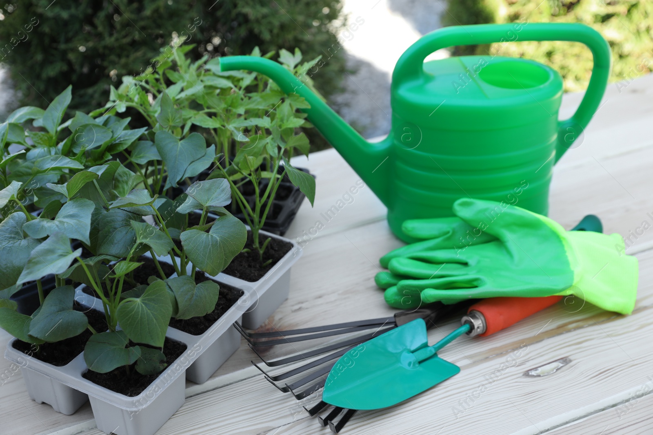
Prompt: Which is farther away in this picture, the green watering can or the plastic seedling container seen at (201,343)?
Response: green watering can

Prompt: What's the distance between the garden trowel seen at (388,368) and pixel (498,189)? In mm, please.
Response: 231

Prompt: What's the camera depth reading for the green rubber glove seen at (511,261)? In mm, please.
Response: 727

